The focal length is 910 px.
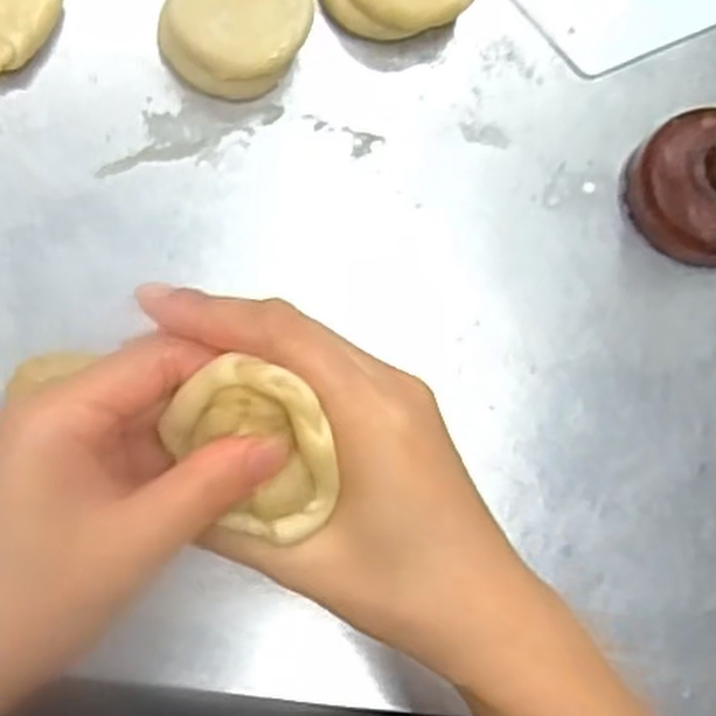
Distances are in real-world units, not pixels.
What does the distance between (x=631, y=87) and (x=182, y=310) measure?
30.4 centimetres

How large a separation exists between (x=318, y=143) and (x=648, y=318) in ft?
0.560

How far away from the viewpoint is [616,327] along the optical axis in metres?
0.451

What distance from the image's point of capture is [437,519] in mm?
266

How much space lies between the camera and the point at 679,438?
0.445m

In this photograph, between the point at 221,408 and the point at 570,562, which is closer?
the point at 221,408

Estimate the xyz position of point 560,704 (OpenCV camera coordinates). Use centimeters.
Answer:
(5.6, 10.1, 27.7)

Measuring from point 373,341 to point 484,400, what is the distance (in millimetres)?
56

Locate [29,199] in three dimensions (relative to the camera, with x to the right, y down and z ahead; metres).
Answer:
(-0.150, -0.073, 0.395)

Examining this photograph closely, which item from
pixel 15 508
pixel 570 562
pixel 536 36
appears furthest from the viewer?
pixel 536 36

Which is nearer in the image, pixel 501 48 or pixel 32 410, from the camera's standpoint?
pixel 32 410

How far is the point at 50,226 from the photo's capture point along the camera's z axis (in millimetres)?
396

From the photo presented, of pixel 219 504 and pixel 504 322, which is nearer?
pixel 219 504

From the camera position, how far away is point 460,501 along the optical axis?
275 millimetres

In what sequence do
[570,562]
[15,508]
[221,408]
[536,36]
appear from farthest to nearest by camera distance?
[536,36] → [570,562] → [221,408] → [15,508]

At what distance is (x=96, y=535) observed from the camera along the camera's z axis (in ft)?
0.760

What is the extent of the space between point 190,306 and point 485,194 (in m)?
0.228

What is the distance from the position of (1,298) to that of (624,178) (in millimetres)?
292

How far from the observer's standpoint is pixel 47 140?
1.320 ft

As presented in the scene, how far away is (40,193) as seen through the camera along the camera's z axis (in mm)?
396

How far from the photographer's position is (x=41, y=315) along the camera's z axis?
15.30 inches

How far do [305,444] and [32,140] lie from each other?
237 millimetres

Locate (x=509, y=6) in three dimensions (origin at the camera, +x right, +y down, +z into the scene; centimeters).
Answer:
(6.7, -16.8, 47.3)
